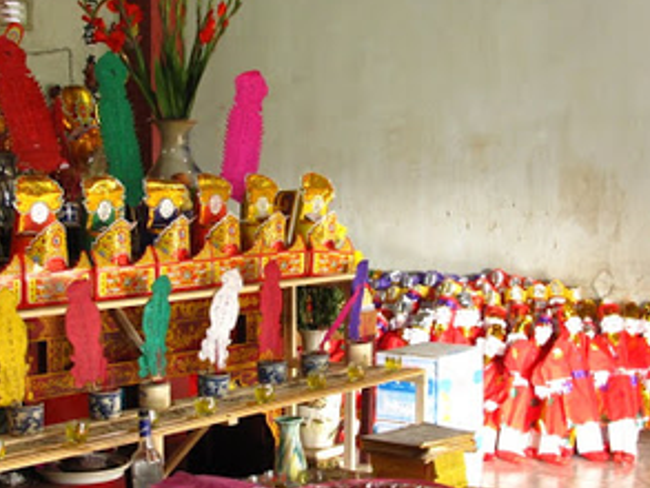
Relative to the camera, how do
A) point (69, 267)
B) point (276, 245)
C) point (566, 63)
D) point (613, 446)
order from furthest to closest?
1. point (566, 63)
2. point (613, 446)
3. point (276, 245)
4. point (69, 267)

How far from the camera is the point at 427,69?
7.64 metres

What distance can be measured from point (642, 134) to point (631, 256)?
28.0 inches

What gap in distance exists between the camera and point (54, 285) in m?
3.17

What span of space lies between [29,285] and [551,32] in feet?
15.3

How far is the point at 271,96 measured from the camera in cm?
858

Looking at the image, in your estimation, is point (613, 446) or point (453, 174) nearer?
point (613, 446)

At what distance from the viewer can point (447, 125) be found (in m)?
7.56

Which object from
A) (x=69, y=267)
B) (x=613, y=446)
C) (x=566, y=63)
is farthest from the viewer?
(x=566, y=63)

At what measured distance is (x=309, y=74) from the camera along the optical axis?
8368mm

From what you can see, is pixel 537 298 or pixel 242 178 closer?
pixel 242 178

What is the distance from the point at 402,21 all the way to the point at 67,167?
420cm

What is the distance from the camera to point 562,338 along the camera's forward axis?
581cm

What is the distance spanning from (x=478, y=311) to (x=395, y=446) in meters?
2.50

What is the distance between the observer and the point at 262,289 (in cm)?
364

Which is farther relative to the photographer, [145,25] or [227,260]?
[145,25]

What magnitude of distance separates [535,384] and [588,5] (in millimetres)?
2407

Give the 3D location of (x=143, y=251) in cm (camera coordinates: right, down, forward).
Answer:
(-57, 2, 353)

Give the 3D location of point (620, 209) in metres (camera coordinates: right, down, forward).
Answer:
(1.72, -0.21, 6.74)

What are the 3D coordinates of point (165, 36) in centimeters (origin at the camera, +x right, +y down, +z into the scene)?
(-56, -72, 387)

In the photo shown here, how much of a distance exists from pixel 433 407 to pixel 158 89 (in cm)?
165

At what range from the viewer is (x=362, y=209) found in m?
8.04

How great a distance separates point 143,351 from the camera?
3.29 metres
